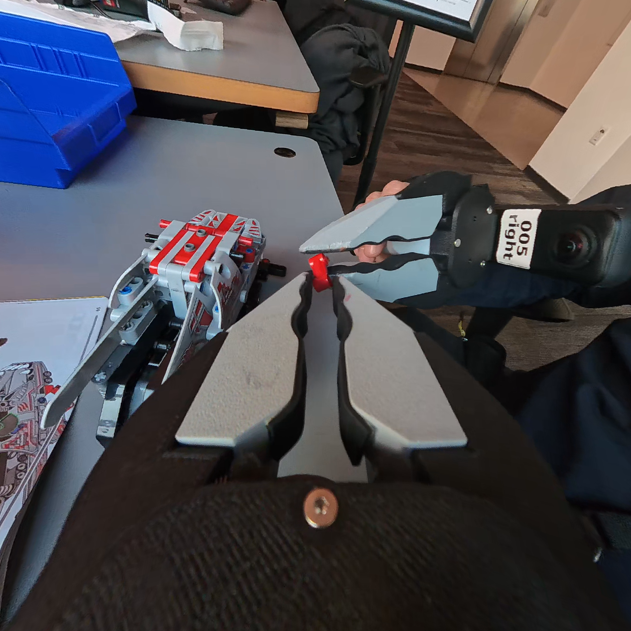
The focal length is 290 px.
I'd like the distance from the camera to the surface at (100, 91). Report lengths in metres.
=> 0.395 metres
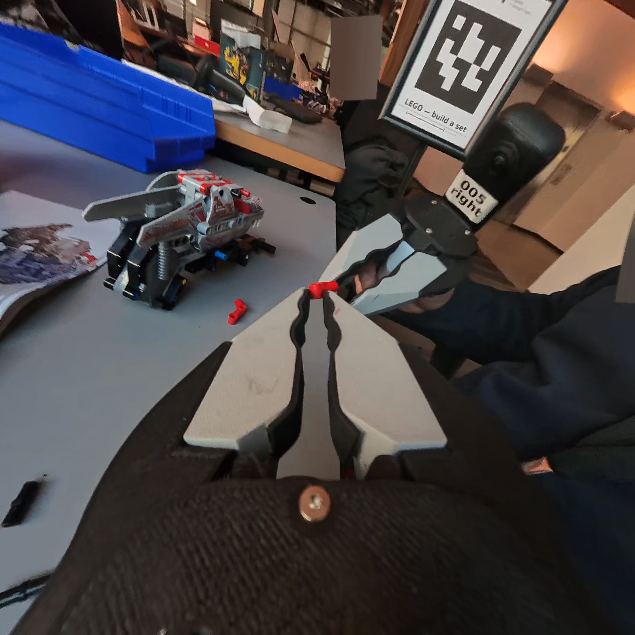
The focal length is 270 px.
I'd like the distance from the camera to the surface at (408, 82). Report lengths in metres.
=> 0.619 metres
